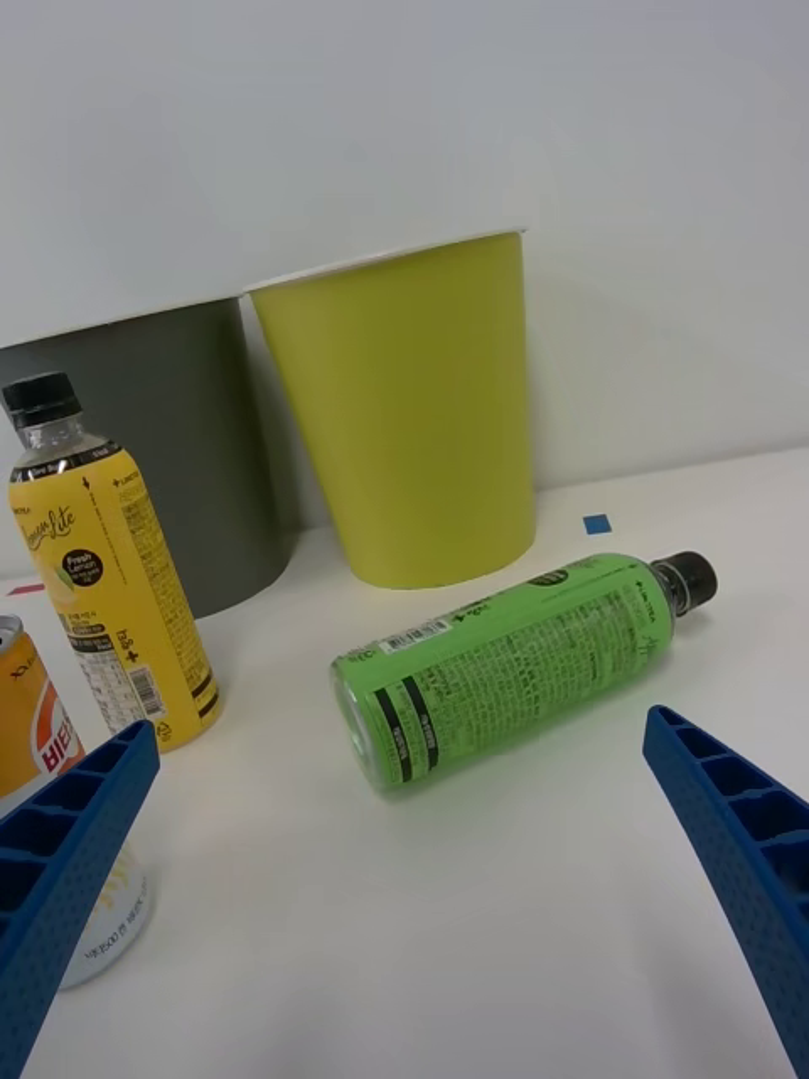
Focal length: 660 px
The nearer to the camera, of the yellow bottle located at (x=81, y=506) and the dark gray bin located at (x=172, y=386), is the yellow bottle.
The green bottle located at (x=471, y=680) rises 7 cm from the table.
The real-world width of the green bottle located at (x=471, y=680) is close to 6 cm.
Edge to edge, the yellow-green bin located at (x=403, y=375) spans 16 cm.
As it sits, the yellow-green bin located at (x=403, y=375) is 22 cm tall.
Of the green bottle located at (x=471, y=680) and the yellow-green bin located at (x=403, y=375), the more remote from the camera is the yellow-green bin.
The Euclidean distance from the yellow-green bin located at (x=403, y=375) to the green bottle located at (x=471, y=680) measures 22 cm.
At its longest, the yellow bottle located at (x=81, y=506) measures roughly 21 cm.
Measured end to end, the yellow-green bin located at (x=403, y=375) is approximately 23 cm.
